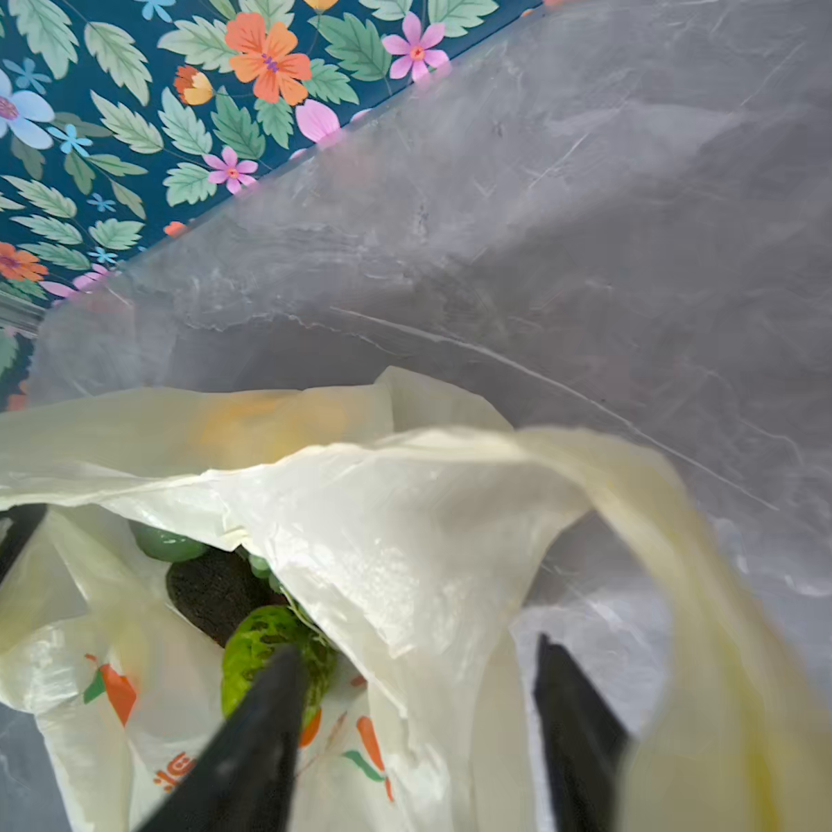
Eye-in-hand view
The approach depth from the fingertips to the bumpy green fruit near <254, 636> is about 9.3 centimetres.
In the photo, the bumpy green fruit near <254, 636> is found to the left of the gripper.
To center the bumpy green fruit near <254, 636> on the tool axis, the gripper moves 7.5 centimetres left and 10.7 centimetres down.
